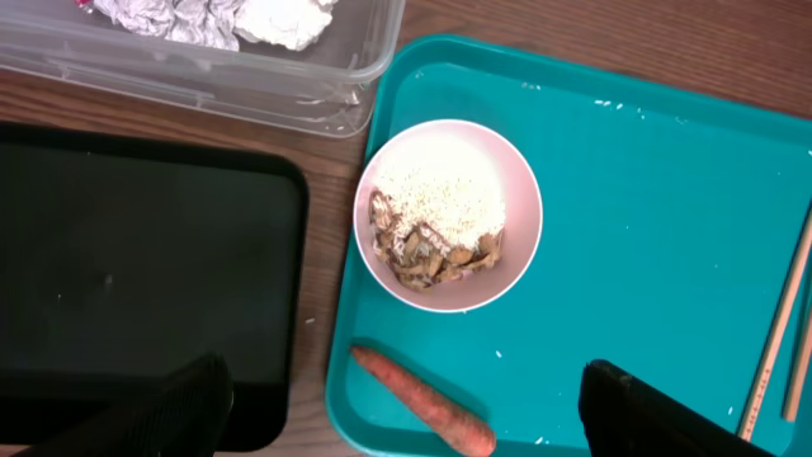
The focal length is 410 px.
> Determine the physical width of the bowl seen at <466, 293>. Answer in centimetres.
~12.0cm
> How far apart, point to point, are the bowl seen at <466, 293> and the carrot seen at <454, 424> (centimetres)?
~9.4cm
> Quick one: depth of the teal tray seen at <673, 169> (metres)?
~0.327m
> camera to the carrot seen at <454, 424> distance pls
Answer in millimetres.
~286mm
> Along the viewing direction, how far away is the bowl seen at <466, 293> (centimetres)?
~27.2cm
